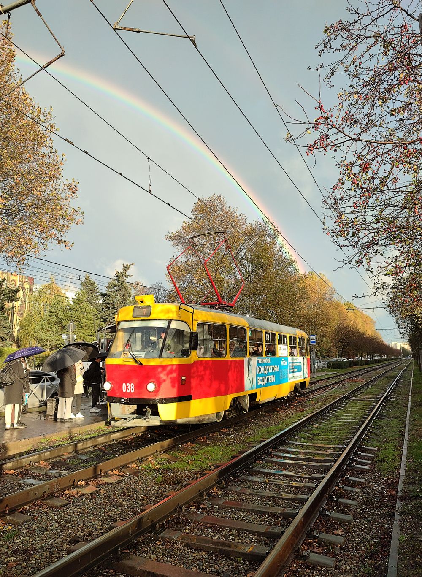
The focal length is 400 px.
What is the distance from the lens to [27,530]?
4980 millimetres

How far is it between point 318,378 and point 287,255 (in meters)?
11.2

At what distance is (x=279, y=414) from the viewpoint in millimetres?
14031

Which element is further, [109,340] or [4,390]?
[109,340]

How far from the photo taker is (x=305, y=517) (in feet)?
16.3

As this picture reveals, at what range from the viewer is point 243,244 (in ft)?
111

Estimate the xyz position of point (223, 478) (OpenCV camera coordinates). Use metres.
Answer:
(0.21, 3.18, 6.75)

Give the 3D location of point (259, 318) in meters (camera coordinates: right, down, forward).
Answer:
(3.94, 2.39, 32.59)

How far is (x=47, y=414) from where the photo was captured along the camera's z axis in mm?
12617

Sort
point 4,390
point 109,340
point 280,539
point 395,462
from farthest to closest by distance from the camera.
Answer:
point 109,340 > point 4,390 > point 395,462 > point 280,539

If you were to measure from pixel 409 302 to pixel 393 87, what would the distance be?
7940 millimetres

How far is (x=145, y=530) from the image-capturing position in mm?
4734

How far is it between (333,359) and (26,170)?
225 feet

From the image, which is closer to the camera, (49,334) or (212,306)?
(212,306)

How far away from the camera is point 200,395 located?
32.3 ft

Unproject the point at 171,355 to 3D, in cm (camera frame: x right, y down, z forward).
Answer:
(-90, 154, 925)

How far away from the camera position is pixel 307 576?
12.8 ft

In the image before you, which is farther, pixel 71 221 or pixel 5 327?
pixel 5 327

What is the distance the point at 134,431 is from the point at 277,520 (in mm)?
5951

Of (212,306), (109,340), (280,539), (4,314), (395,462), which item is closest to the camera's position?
(280,539)

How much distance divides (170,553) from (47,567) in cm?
124

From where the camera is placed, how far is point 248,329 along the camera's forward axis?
42.8ft

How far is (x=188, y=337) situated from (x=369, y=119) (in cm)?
596
